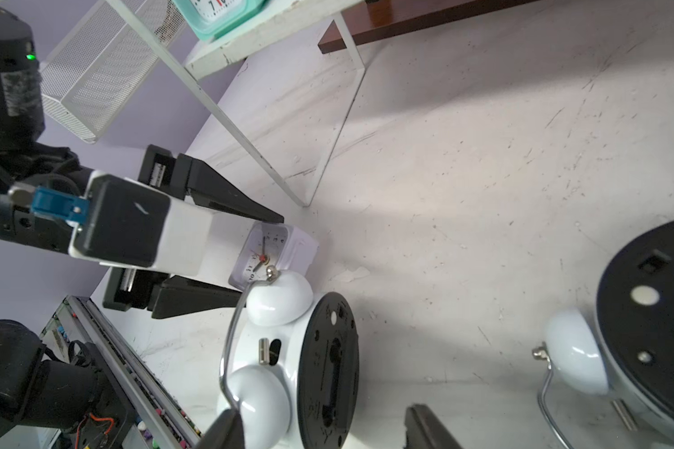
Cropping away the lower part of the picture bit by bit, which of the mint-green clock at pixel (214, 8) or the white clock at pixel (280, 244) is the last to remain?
The mint-green clock
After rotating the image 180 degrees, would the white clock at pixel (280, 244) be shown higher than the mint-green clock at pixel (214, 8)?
Yes
